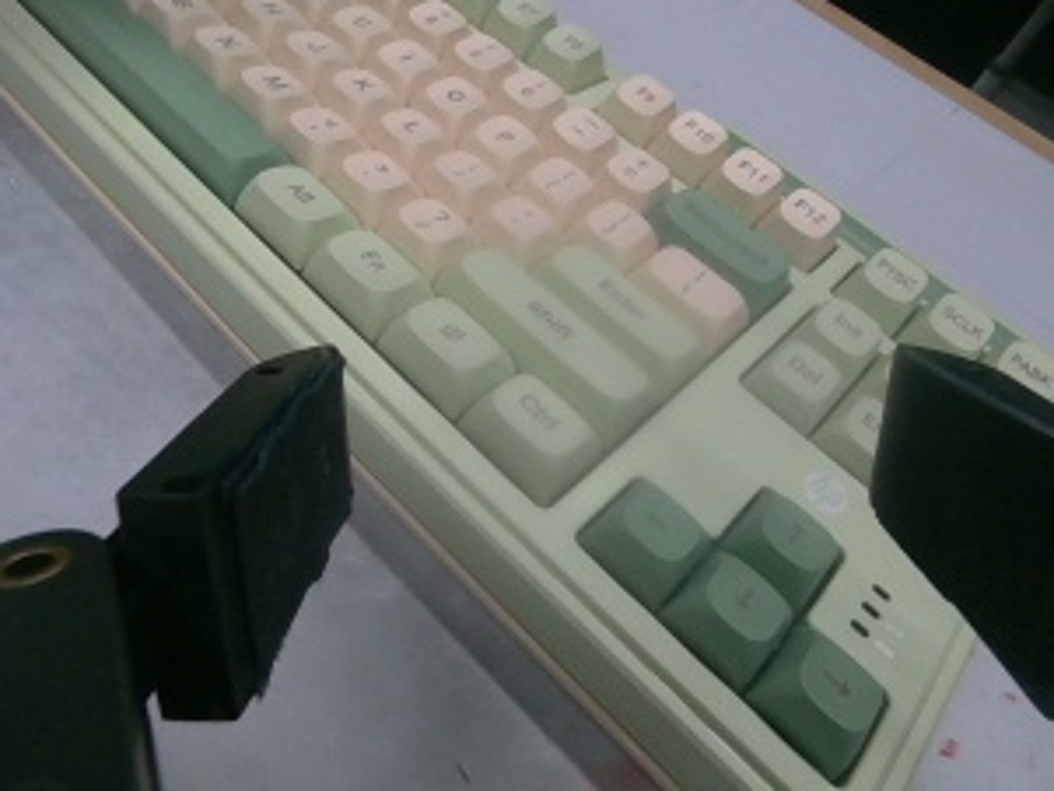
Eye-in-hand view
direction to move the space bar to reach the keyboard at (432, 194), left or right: right
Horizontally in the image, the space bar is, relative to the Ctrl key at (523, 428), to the left.
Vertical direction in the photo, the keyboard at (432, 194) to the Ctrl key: down.
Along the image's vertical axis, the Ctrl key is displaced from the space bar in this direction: down.
